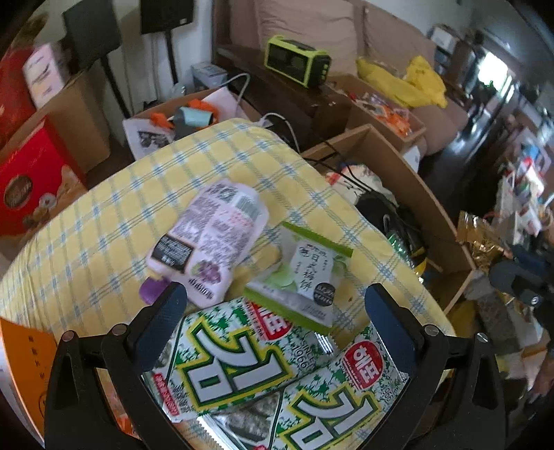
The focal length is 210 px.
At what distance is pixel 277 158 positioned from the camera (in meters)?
0.226

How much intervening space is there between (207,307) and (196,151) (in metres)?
0.173

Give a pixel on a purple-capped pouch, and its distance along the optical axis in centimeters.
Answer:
(208, 242), 14.8 centimeters

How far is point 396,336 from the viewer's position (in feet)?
0.228

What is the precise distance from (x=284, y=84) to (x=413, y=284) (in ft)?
1.444

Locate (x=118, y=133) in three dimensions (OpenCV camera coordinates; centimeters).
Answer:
(-63.1, -36.1, 63.3)

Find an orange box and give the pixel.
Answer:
(24, 363)

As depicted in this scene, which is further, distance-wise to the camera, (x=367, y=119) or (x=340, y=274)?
(x=367, y=119)

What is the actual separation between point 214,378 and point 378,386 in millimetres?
114

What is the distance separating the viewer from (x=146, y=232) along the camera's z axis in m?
0.171

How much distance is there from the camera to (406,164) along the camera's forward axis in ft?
1.165

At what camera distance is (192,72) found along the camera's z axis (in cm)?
71.7

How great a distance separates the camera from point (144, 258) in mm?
159

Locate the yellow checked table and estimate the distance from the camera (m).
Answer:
(104, 215), 0.174 m

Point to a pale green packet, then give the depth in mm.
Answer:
(305, 277), 138 mm

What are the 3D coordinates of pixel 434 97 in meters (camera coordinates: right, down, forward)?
(1.028, -0.815, 0.912)

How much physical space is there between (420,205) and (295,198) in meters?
0.321

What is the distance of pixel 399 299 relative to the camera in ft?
0.513

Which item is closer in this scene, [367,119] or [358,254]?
[358,254]

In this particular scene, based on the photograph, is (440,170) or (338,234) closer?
(338,234)

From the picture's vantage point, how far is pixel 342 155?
1.393 feet
